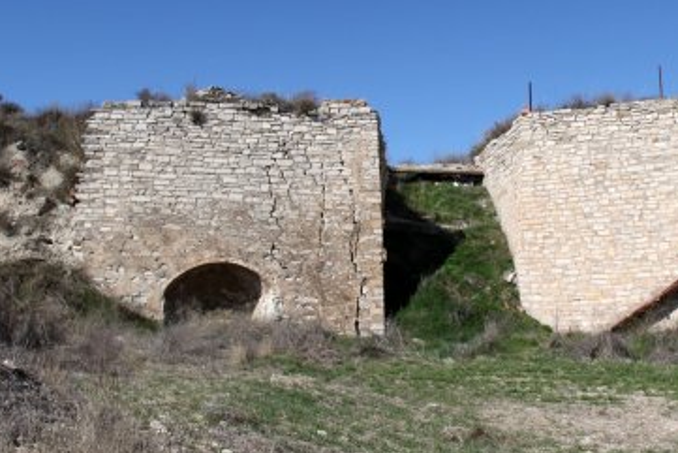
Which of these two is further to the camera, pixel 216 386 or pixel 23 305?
pixel 23 305

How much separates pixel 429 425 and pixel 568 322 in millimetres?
8582

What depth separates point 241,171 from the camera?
56.9 ft

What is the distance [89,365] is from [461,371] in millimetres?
5151

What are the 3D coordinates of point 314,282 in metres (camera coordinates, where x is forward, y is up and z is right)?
(16.70, -1.03, -0.43)

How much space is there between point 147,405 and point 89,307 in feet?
26.5

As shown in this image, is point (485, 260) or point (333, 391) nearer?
point (333, 391)

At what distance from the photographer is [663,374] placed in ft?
41.1

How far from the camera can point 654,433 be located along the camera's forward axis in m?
8.68

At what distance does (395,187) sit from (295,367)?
343 inches

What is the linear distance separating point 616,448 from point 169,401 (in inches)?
165

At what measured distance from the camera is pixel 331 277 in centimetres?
1673

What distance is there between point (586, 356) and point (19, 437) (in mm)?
10669

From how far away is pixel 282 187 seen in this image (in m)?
17.3

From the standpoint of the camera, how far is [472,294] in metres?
17.5

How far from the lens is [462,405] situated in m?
10.3

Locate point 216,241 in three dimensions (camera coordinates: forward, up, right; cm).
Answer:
(1688, -27, -222)

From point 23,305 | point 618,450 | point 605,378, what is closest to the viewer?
point 618,450

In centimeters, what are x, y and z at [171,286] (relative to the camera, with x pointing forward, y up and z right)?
(1679, -108, -300)

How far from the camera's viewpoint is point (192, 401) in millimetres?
9010

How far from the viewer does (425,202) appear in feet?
66.8

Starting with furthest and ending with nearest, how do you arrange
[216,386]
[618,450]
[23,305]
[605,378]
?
1. [23,305]
2. [605,378]
3. [216,386]
4. [618,450]

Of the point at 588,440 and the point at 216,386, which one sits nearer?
the point at 588,440
